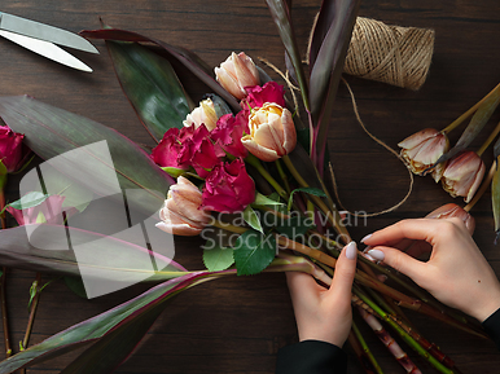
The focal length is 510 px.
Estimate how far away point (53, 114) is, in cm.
64.6
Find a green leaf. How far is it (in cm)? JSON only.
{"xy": [96, 325], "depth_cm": 54.6}
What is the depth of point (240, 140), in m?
0.545
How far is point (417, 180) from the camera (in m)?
0.712
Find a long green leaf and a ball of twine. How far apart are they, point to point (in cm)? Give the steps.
Long green leaf: pixel (65, 259), depth ≈ 57.9 cm
Ball of twine: pixel (390, 53), depth ≈ 66.2 cm
Difference across the image ≈ 48.0 cm
Depth difference = 66.2 − 57.9 = 8.3 cm
Total distance = √(difference across the image² + depth difference²) = √(48.0² + 8.3²) = 48.7 cm
